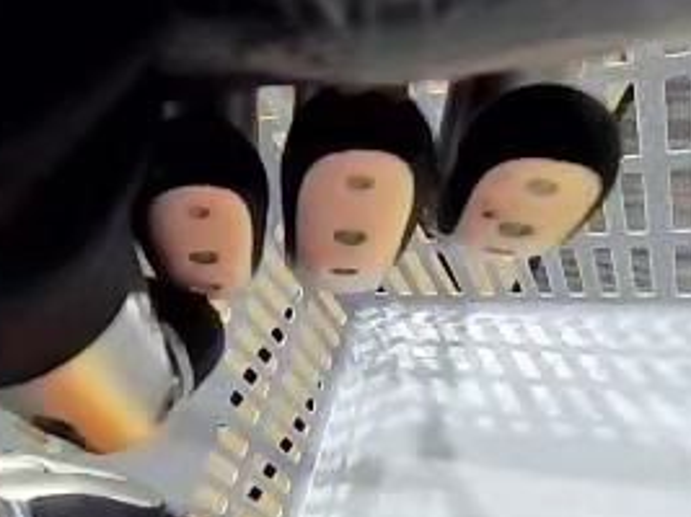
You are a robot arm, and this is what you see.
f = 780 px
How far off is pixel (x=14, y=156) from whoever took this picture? About 2.3 inches.
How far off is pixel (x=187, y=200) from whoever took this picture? About 3.5 inches.
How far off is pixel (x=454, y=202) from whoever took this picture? About 4.0 inches.
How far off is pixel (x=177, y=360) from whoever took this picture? About 4.1 inches.
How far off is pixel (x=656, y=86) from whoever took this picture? About 11.3 inches.
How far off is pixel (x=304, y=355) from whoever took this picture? About 14.9 inches.
